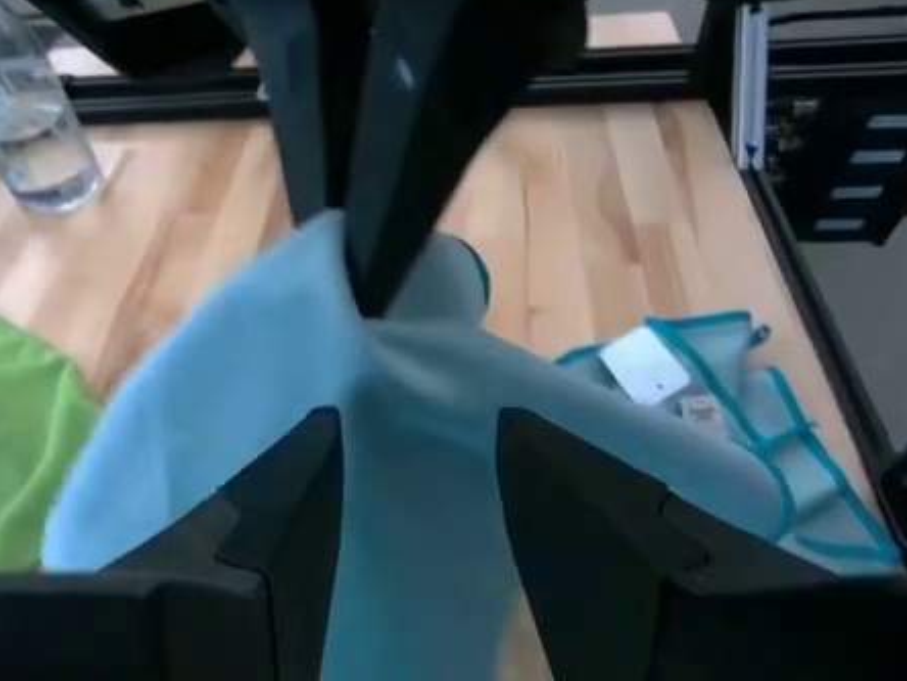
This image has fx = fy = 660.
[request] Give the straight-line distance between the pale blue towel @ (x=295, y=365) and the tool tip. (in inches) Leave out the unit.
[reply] 1.0
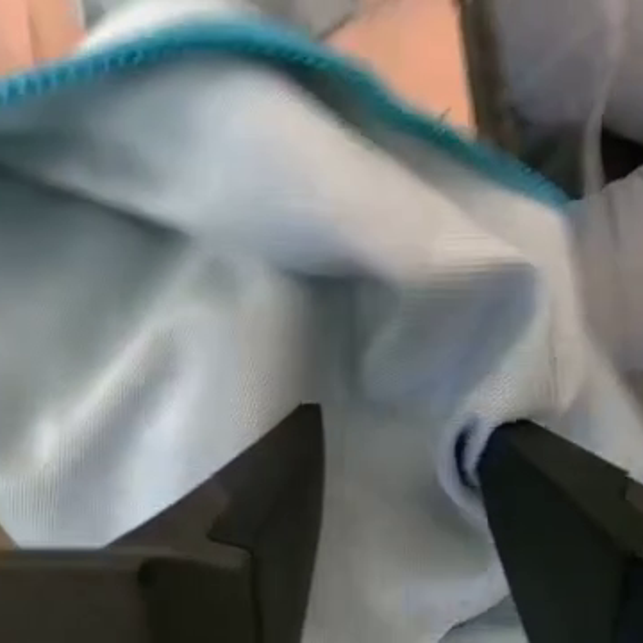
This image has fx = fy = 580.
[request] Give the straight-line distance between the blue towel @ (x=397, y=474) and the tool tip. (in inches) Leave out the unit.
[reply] 0.3
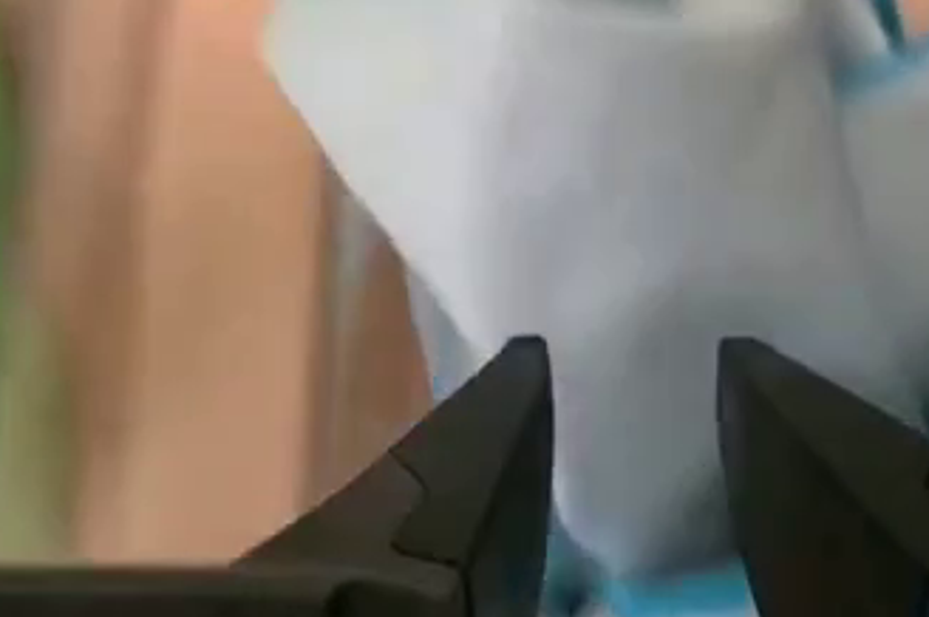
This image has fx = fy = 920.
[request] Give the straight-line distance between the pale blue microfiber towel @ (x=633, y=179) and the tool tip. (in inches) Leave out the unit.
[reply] 1.3
